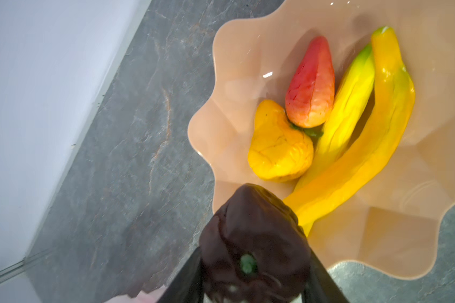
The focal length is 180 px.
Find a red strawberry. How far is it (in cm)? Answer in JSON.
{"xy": [312, 83], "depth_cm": 15.6}
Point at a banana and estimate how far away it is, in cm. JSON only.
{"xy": [386, 116], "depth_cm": 15.0}
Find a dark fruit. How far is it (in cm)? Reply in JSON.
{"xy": [250, 230], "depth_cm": 7.9}
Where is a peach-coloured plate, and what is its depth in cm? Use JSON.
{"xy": [408, 250], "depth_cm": 15.0}
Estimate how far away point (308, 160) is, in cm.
17.4
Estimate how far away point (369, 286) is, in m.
0.221
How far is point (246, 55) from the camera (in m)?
0.185
